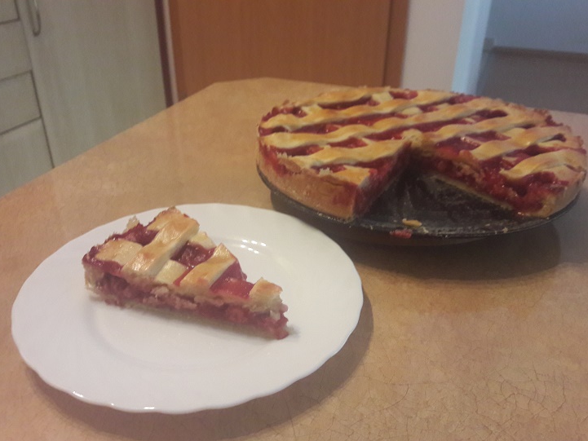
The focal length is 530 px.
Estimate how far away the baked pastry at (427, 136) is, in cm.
44.3
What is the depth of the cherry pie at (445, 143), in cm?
44.3
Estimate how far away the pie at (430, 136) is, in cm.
44.3
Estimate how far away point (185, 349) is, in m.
0.311
